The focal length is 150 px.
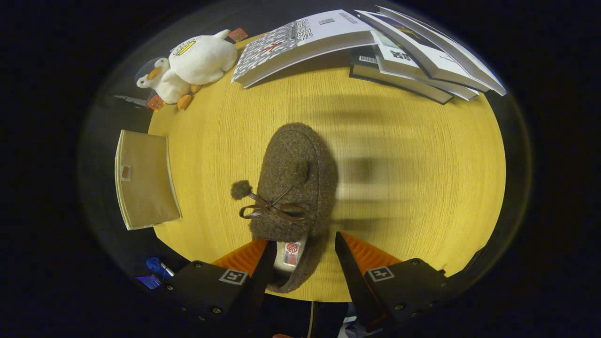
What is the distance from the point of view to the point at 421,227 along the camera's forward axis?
16.8 centimetres

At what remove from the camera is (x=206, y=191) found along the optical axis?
26.1cm

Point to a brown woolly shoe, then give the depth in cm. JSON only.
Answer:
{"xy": [296, 178], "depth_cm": 14.5}

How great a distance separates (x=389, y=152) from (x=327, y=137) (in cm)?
8.9

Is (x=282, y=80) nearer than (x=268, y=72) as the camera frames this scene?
No

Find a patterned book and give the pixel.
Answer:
[300,42]

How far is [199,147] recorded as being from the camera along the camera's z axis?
0.265m

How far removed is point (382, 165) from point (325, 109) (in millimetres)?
118

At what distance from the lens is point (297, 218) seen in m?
0.137

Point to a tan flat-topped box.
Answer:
[145,178]

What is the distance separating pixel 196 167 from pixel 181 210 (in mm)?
152

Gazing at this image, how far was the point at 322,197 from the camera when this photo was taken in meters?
0.152

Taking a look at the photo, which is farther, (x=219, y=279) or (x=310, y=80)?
(x=310, y=80)

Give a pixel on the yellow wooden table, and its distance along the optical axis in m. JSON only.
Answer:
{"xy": [422, 188], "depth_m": 0.169}

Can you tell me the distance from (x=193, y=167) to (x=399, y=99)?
411 mm

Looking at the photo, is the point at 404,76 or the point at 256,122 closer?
the point at 404,76

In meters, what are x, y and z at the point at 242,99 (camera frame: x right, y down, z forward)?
(-0.114, -0.160, 0.235)

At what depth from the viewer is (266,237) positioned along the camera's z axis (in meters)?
0.134

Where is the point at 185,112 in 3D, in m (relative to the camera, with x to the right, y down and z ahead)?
(-0.319, -0.192, 0.285)

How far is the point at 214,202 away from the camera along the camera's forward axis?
25.7 centimetres

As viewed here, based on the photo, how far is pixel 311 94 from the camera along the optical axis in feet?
0.670

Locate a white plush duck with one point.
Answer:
(192, 65)
